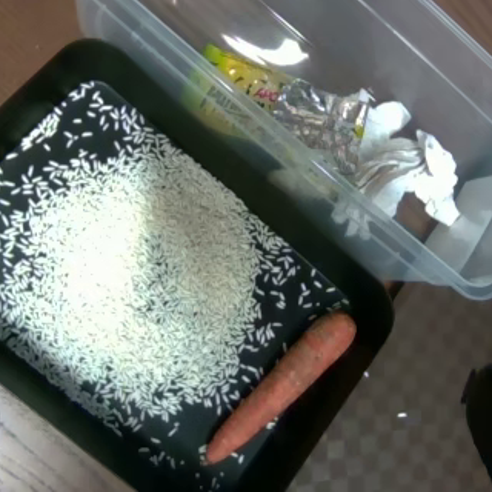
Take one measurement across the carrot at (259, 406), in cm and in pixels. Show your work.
Physical size ≈ 12.8 cm
Endpoints: (206, 460), (350, 316)
Apparent size = √((350 − 206)² + (460 − 316)²) = 204 px
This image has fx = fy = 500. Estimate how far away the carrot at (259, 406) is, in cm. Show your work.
Depth = focal length × physical size ÷ apparent size = 500 × 12.8 ÷ 204 = 31.4 cm
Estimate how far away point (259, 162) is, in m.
0.313
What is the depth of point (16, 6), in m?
0.332
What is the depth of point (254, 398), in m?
0.317
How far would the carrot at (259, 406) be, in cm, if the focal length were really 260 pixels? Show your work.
Depth = focal length × physical size ÷ apparent size = 260 × 12.8 ÷ 204 = 16.3 cm
